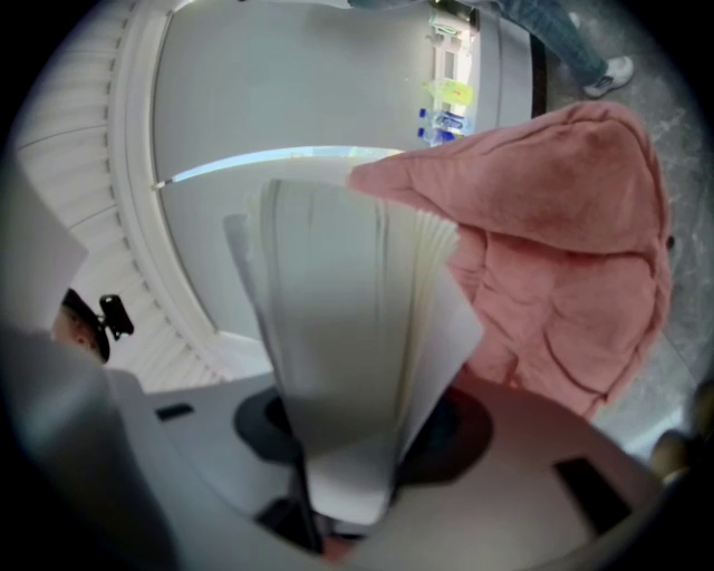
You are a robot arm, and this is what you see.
Using depth, how far is the point at (206, 307) from the point at (349, 131)? Tell me briefly.

Just about 206.8 cm.

Depth check: which is nearer the camera, the point at (206, 307) or the point at (349, 131)? Tell me briefly.

Pretty sure it's the point at (349, 131).

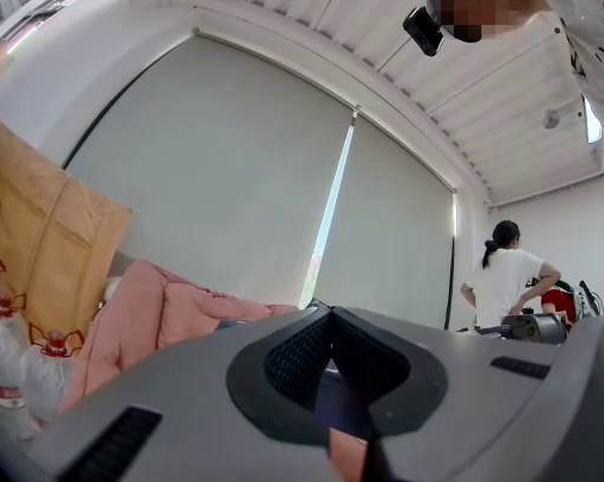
Using depth, how far is the point at (403, 181) from the point at (435, 205)? Tell me briefly.

Just about 55.5 cm.

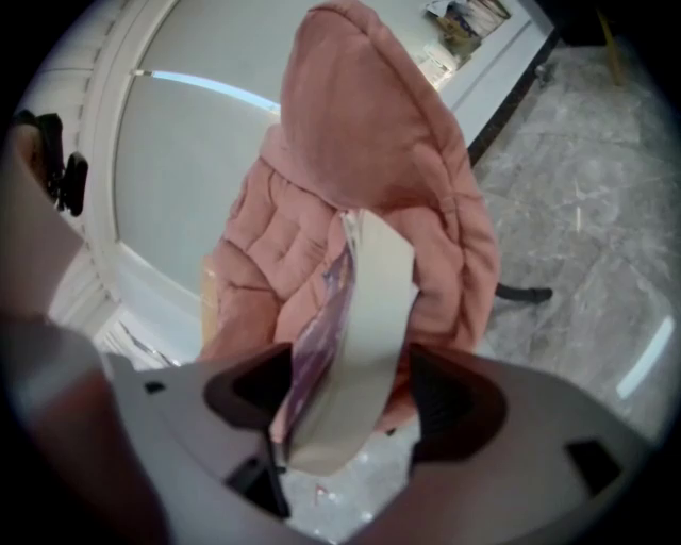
Using depth, how far is the point at (266, 294) from the point at (250, 242)? Tell me briefly.

Just about 22.1 cm.

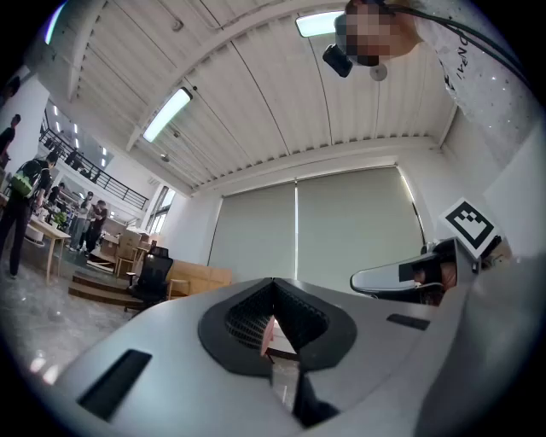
Using depth, how far is the point at (180, 166) from the point at (288, 204)? Tell me briefly.

Just about 244.6 cm.

